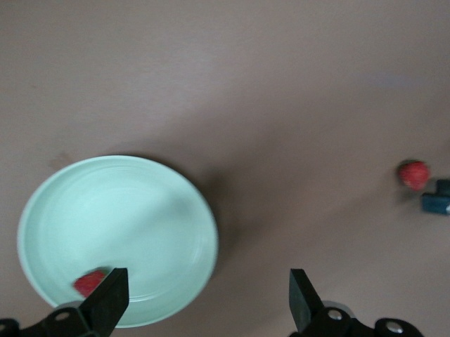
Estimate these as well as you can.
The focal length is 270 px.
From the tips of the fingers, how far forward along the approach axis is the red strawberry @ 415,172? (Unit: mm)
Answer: 160
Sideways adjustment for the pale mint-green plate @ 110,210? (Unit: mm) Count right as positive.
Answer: -118
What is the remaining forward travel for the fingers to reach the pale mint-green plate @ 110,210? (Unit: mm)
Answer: 133
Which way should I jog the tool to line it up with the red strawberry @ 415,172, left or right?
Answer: right
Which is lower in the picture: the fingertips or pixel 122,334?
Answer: pixel 122,334
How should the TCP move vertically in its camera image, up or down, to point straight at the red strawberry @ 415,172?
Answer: up
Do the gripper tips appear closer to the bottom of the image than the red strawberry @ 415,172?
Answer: yes
